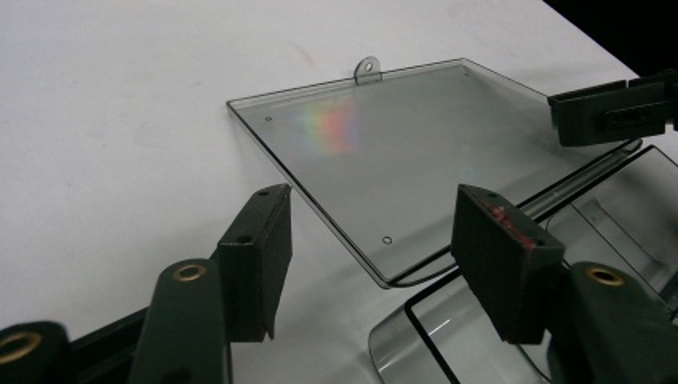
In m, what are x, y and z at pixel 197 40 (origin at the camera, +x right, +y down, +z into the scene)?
(-0.081, -0.086, 0.197)

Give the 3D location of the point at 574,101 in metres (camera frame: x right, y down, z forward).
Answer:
(0.119, -0.046, 0.174)

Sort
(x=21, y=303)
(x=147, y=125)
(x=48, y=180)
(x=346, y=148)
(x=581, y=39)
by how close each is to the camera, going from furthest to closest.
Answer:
(x=581, y=39) > (x=346, y=148) > (x=147, y=125) > (x=48, y=180) > (x=21, y=303)

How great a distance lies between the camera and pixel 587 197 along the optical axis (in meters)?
0.212

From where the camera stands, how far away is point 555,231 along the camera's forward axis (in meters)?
0.189

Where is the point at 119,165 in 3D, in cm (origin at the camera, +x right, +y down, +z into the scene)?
(-9.1, -1.1, 14.3)

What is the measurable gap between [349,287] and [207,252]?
5.8 centimetres

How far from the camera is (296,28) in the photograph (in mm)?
229

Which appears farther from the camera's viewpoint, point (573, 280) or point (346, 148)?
point (346, 148)

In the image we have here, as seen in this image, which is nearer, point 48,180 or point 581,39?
point 48,180

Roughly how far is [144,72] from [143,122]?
3.3cm

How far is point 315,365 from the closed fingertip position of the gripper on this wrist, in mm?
58

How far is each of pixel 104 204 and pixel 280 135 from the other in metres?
0.081

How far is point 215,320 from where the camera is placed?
0.184 ft

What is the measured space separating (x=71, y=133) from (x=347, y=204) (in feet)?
0.401

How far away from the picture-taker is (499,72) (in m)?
0.269

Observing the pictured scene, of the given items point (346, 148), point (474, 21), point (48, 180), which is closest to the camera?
point (48, 180)

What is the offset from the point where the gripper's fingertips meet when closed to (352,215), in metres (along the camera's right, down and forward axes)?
(-0.003, 0.003, 0.048)

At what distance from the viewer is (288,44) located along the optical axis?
0.217 metres

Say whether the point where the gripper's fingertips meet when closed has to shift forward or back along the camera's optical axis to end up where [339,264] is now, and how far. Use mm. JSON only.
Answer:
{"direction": "forward", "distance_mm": 32}

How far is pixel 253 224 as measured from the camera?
7.8 centimetres

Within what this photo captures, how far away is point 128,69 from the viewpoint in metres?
0.172

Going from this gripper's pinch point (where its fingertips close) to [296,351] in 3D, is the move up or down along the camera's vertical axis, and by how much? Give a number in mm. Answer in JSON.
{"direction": "down", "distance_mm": 49}

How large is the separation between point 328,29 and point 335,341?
0.200m

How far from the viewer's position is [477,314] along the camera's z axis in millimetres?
149

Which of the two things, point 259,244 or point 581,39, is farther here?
point 581,39

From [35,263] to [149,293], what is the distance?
3.8cm
